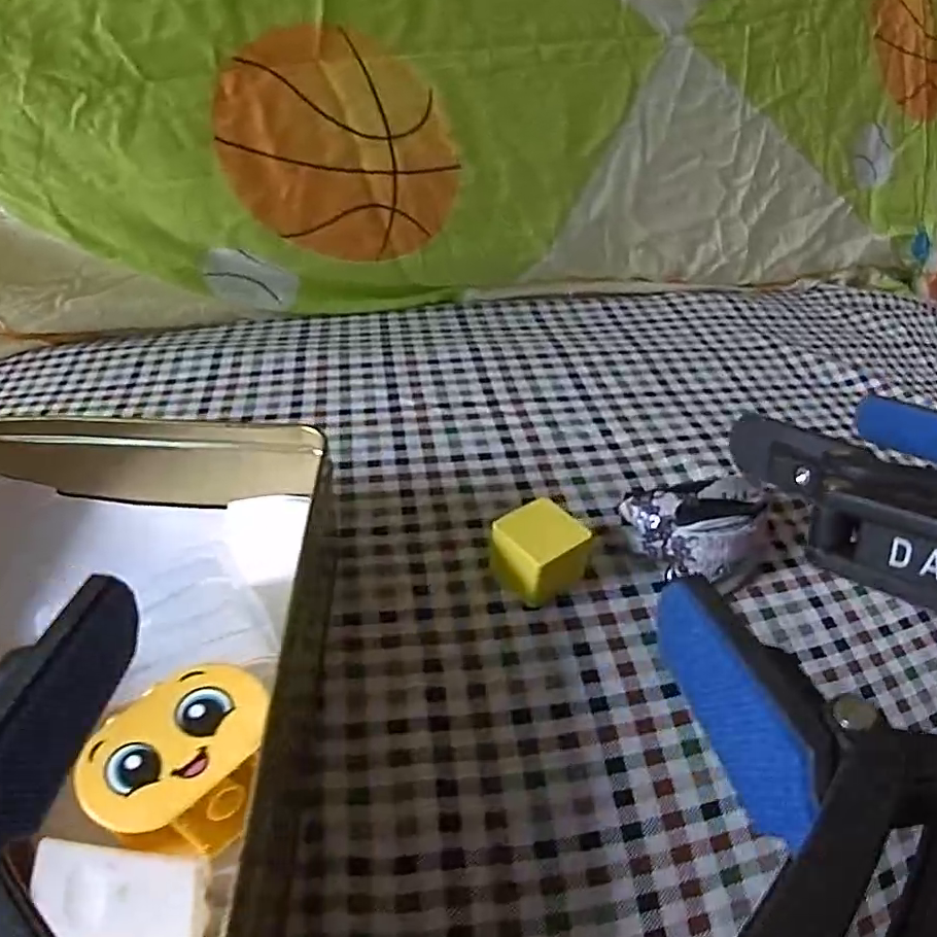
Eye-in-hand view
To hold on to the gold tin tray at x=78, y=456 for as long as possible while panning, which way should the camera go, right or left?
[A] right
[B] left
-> [B]
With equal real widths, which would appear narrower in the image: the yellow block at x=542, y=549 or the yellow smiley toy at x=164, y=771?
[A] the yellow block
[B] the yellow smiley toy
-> [A]
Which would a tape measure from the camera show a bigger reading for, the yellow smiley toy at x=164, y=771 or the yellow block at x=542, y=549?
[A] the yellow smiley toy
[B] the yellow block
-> [B]
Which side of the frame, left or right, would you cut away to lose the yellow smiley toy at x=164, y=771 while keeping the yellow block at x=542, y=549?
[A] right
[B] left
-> [B]
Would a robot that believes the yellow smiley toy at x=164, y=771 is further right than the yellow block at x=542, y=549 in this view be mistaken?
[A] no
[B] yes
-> [B]
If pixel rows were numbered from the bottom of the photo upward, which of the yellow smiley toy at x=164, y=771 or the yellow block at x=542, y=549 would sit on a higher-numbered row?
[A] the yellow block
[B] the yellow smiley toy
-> [A]
